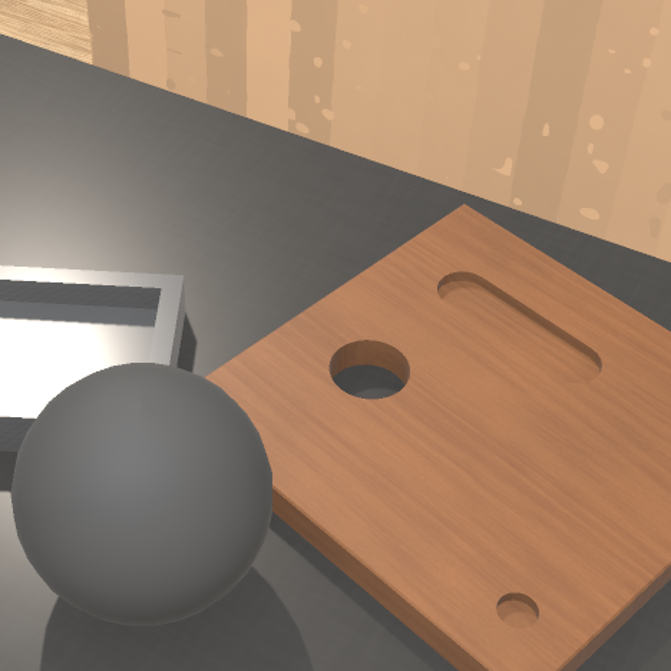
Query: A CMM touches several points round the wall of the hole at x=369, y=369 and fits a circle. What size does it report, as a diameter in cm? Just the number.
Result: 2
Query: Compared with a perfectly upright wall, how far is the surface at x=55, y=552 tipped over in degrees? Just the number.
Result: 15
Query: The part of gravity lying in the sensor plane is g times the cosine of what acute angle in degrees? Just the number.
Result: 45
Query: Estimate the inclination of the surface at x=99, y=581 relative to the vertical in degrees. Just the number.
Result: 13
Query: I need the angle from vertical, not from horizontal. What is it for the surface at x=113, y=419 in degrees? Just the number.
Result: 80
